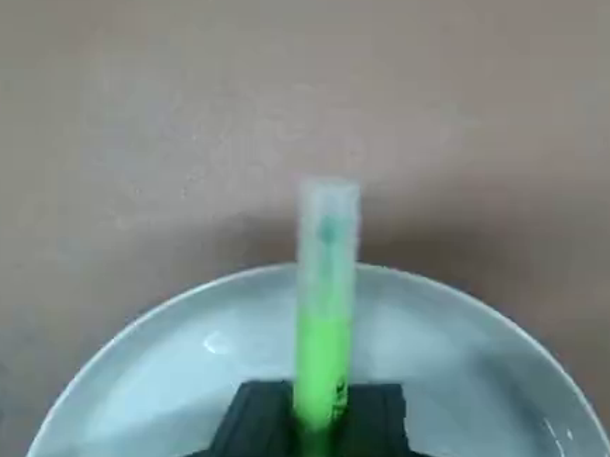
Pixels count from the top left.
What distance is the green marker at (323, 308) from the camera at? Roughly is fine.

approx. 13 cm

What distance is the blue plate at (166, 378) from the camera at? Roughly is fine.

approx. 17 cm

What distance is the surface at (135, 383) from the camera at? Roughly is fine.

approx. 17 cm

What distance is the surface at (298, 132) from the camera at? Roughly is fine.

approx. 17 cm

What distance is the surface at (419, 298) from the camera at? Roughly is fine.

approx. 16 cm

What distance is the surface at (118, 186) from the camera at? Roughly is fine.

approx. 18 cm

